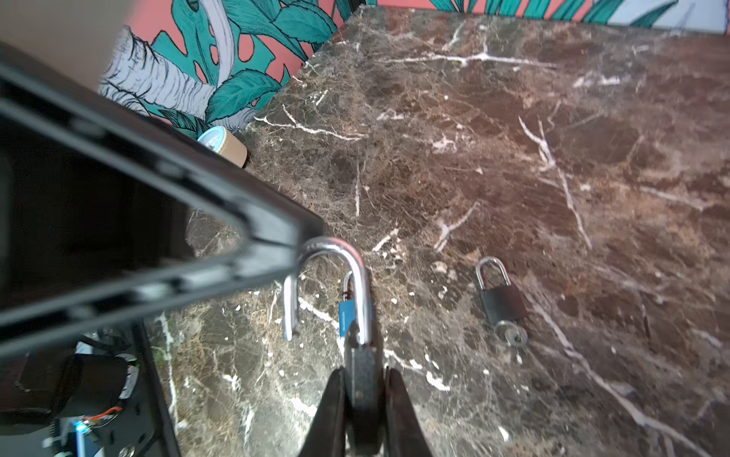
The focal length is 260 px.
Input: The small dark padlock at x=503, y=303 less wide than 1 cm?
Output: No.
